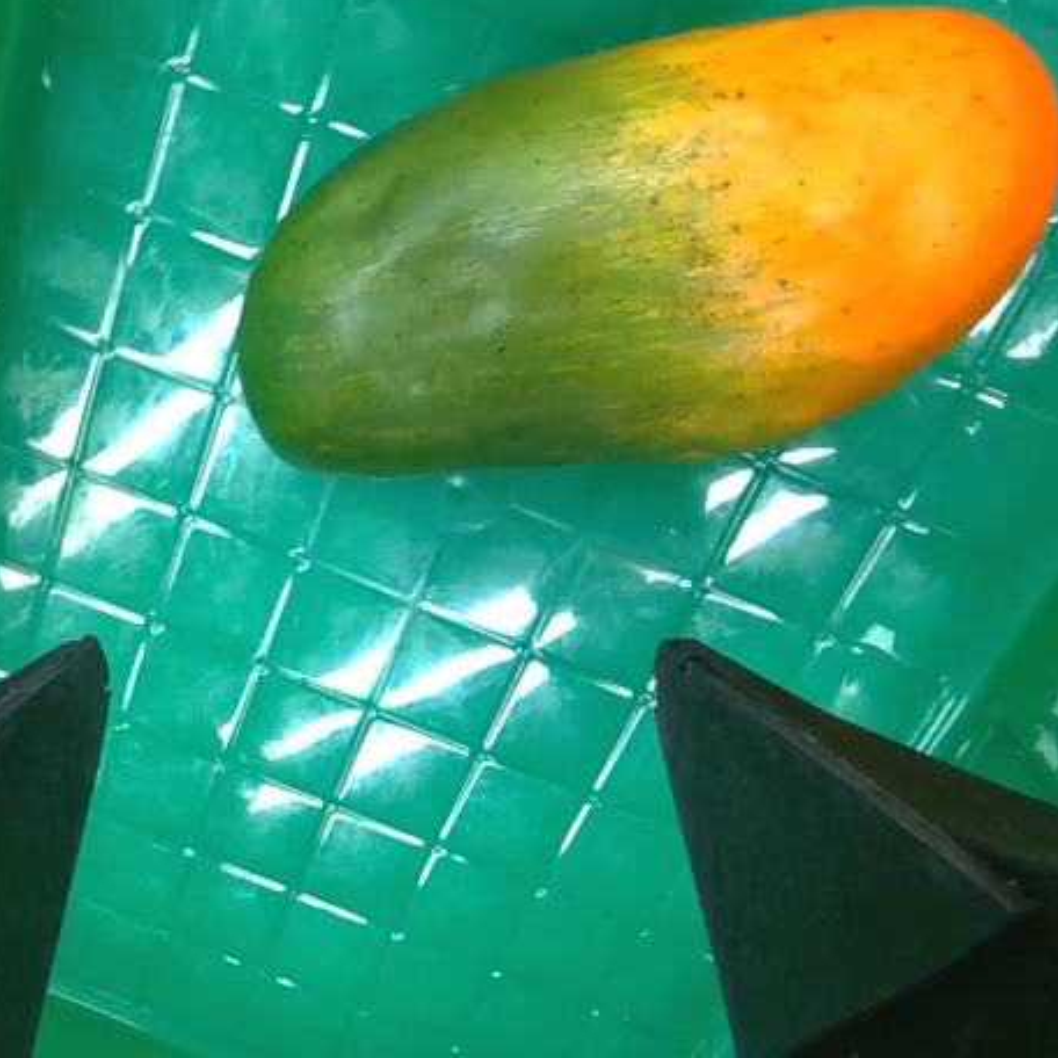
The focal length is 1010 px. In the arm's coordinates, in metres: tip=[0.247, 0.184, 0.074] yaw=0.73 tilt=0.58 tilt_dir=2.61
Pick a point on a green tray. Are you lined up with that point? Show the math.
Green tray: pixel (3, 131)
Where the gripper would land: (444, 567)
Offset right in the image ≈ -0.082 m
Offset up in the image ≈ 0.084 m
Image right, in the arm's axes = (cos(yaw), sin(yaw)) = (cos(0.73), sin(0.73)) = (0.745, 0.667)
Image up, in the arm's axes = (-sin(yaw), cos(yaw)) = (-0.667, 0.745)
Move = offset right · image right + offset up · image up = -0.082 · (0.745, 0.667) + 0.084 · (-0.667, 0.745) = (-0.117, 0.008) m
Goal = tip + move = (0.247, 0.184) + (-0.117, 0.008) = (0.130, 0.192) m
Length of the move = √((-0.117)² + 0.008²) = 0.117 m
Lined up (within 0.02 m)? 0.117 ≥ 0.02, so no
